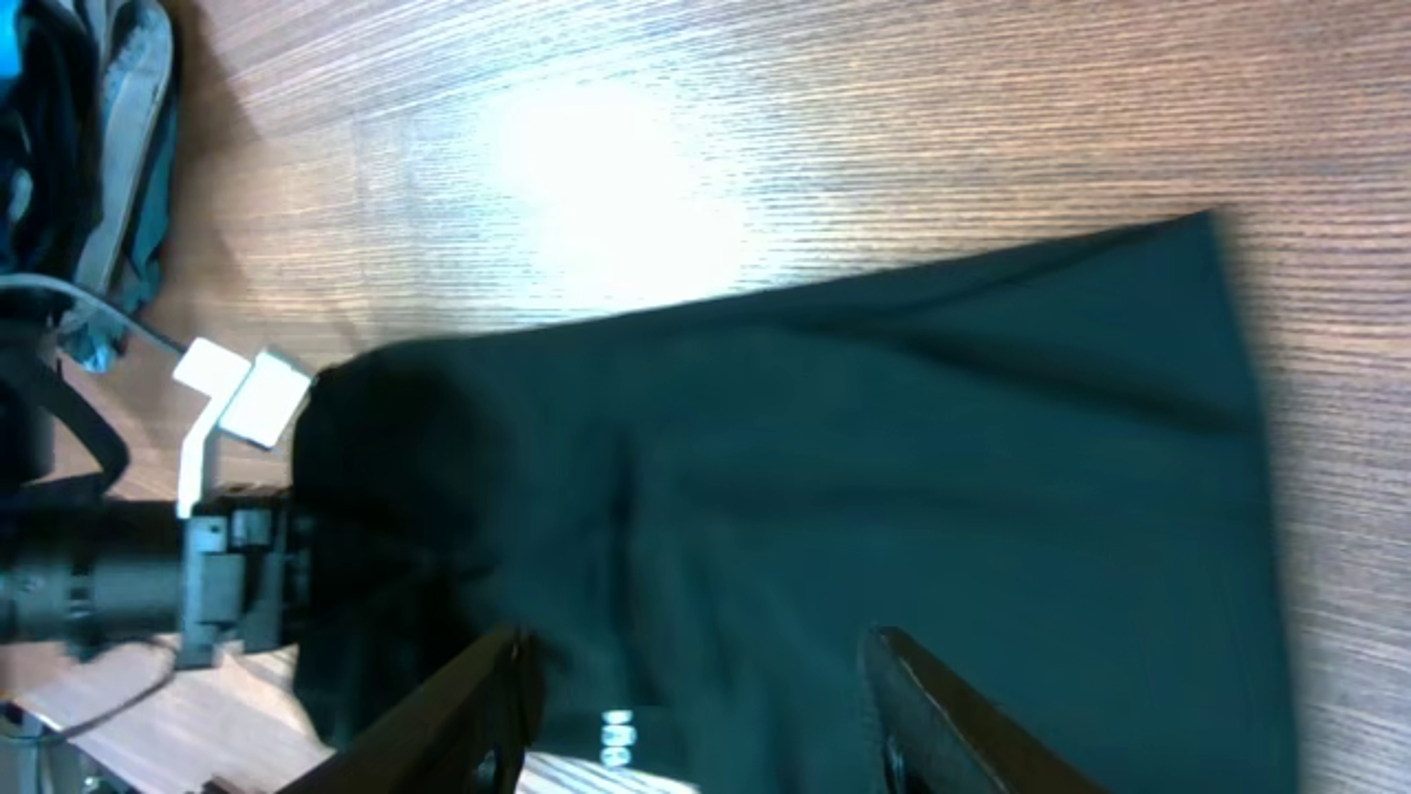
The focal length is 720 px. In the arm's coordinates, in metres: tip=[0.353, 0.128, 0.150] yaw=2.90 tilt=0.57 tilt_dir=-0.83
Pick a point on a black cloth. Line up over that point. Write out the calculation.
Black cloth: pixel (933, 451)
Where the gripper would land: (927, 451)
Offset right in the picture ≈ 0.002 m
Offset up in the picture ≈ 0.000 m
Picture right, in the arm's axes = (cos(yaw), sin(yaw)) = (cos(2.90), sin(2.90)) = (-0.971, 0.239)
Picture up, in the arm's axes = (-sin(yaw), cos(yaw)) = (-0.239, -0.971)
Move = offset right × picture right + offset up × picture up = 0.002 × (-0.971, 0.239) + 0.000 × (-0.239, -0.971) = (-0.002, 0.000) m
New position = tip + move = (0.353, 0.128) + (-0.002, 0.000) = (0.351, 0.128) m
Distance to move = √((-0.002)² + 0.000²) = 0.002 m
Lined up before the move (within 0.02 m)? 0.002 < 0.02, so yes
